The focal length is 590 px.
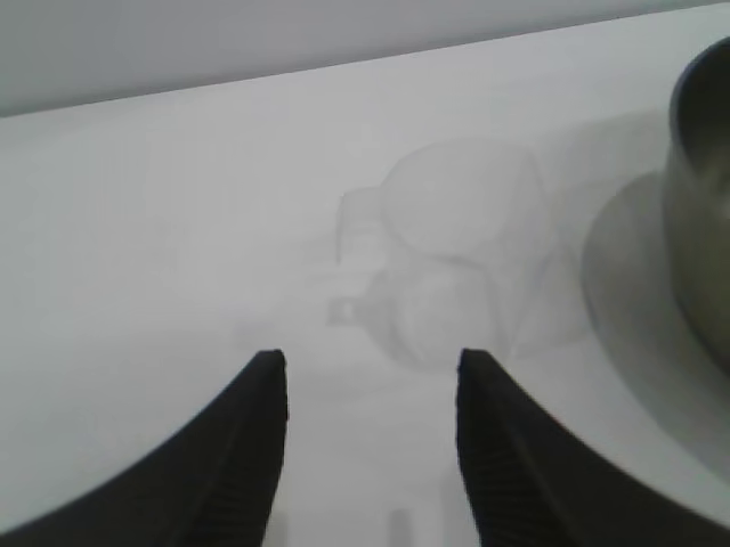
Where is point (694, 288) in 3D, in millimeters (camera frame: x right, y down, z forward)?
(128, 12, 237)

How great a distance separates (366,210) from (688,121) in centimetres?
15.7

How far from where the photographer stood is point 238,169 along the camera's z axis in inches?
13.61

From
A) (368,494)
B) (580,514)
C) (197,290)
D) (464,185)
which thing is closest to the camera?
(580,514)

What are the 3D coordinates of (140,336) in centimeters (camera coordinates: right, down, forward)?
(-10.4, 3.5, 26.6)

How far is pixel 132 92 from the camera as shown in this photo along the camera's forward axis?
0.414 meters

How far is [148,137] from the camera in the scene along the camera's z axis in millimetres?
368

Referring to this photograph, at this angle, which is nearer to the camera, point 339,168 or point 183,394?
point 183,394

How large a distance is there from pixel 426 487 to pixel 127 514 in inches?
6.72

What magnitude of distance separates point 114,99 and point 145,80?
1.06 inches

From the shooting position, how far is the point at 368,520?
0.212m

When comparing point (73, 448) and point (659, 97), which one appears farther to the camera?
point (659, 97)

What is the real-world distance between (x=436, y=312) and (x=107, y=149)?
228 millimetres

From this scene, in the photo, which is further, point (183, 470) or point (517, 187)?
point (517, 187)

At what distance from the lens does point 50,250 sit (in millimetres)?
303

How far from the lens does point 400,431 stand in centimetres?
23.4

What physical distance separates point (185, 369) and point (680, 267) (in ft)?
0.696

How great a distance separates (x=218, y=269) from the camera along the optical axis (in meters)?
0.293

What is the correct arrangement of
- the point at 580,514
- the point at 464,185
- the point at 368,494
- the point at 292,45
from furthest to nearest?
the point at 292,45 → the point at 464,185 → the point at 368,494 → the point at 580,514

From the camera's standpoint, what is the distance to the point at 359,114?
1.257 ft

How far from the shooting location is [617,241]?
0.301 metres

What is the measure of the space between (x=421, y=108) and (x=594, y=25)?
0.178 m

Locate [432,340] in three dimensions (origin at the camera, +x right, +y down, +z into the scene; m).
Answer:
(0.027, 0.037, 0.262)
